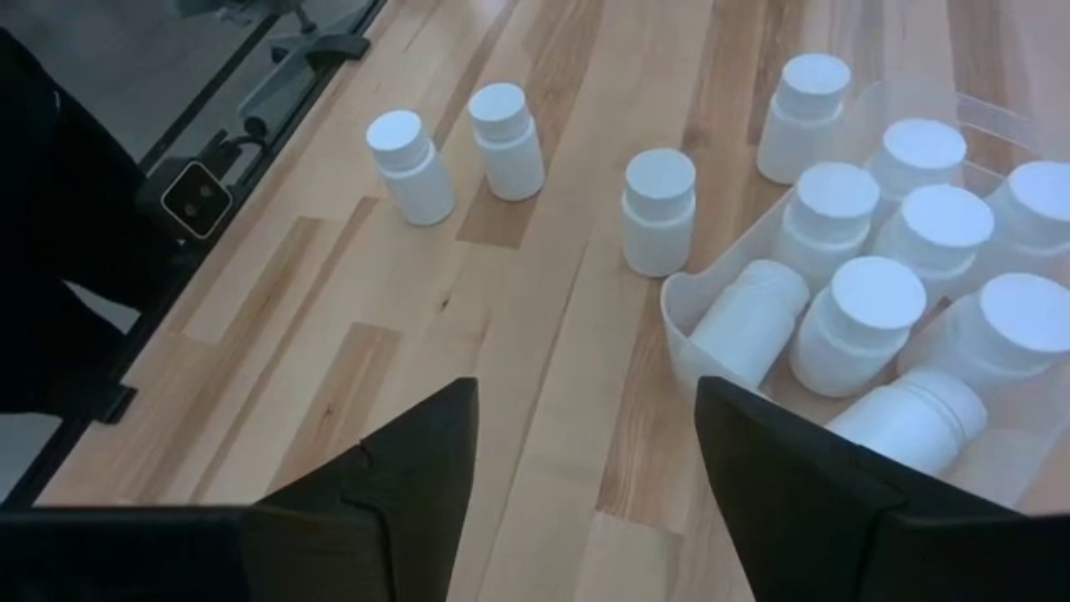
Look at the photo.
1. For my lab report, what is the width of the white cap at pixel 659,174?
3.4 cm
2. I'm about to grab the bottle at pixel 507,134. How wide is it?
3.8 cm
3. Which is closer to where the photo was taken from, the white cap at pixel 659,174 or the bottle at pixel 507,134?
The white cap
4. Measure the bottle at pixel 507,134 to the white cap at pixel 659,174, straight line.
10.4 cm
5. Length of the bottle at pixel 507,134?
7.6 cm
